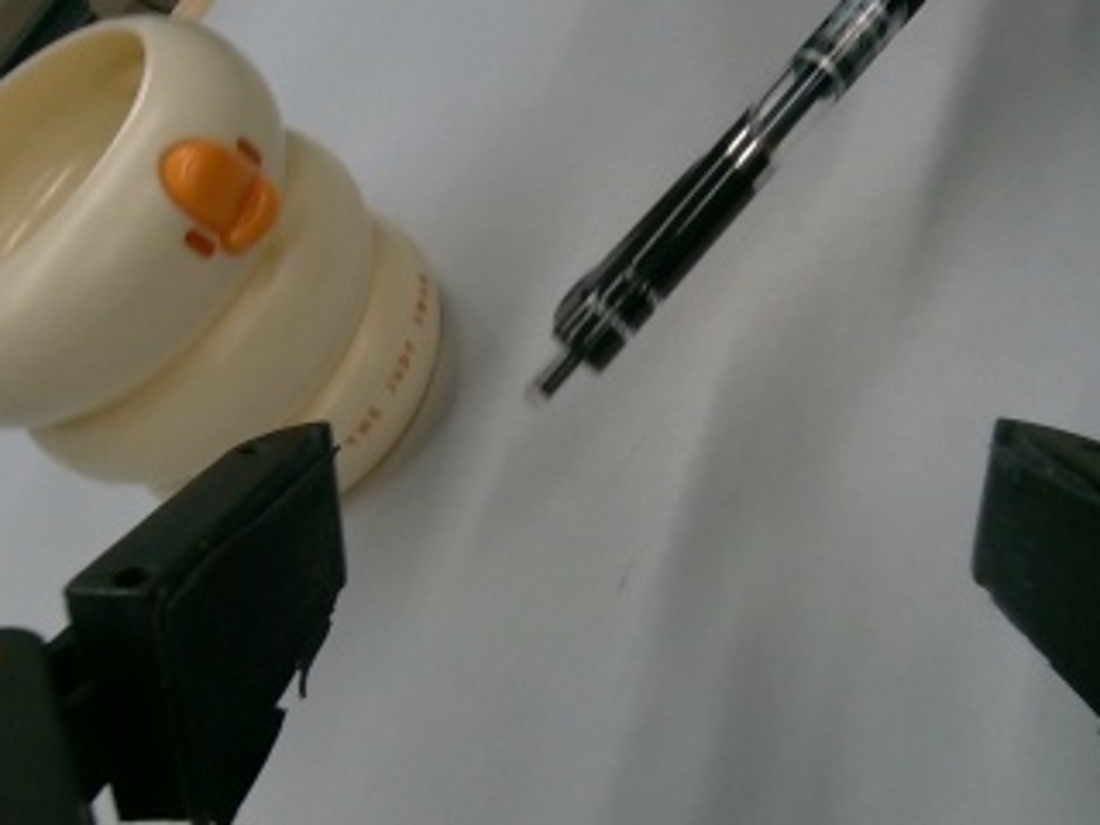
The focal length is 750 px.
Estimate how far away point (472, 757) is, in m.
0.162
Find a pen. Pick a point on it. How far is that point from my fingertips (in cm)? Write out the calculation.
Where the fingertips would meet: pixel (645, 455), depth ≈ 11.2 cm
Pen: pixel (606, 307), depth ≈ 13.0 cm
Forward = object depth - fingertip depth = 13.0 - 11.2 = 1.8 cm
Right of the fingertips ≈ -0.5 cm
Down from the fingertips ≈ -2.5 cm
Distance = √(forward² + right² + down²) = √(1.8² + (-0.5)² + (-2.5)²) = 3.1 cm
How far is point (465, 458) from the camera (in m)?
0.199
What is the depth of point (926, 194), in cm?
18.2
